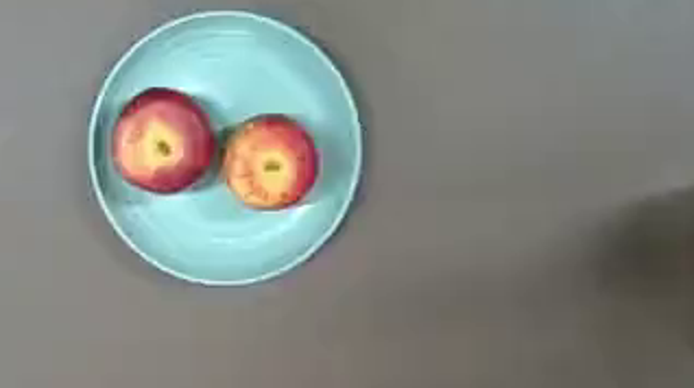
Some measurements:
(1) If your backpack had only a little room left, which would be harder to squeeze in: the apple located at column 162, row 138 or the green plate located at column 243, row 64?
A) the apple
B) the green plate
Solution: B) the green plate
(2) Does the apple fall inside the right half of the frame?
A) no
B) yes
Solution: A) no
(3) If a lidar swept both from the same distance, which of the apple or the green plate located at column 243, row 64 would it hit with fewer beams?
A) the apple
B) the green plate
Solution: A) the apple
